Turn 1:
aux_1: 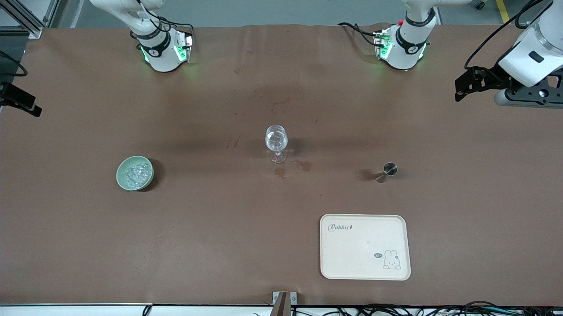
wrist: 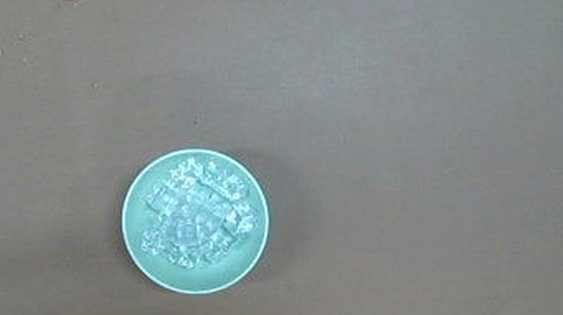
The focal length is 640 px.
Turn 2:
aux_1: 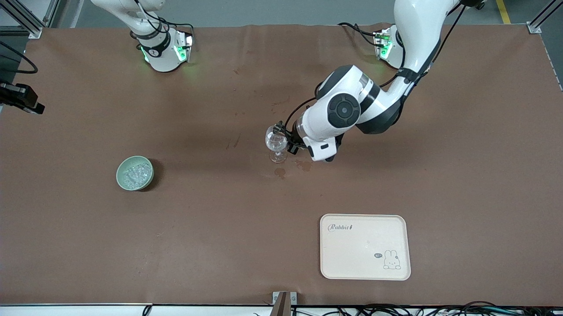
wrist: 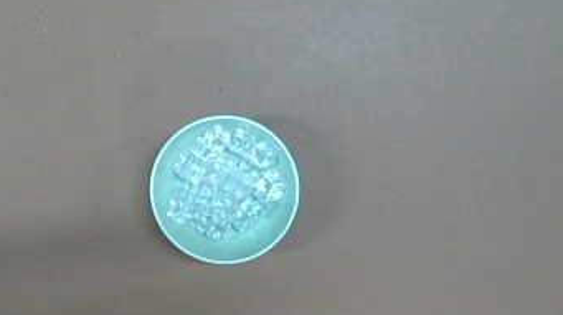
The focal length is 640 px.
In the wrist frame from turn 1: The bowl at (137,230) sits 60.4 cm from the camera.
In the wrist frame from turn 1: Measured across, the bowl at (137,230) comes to 13.7 cm.
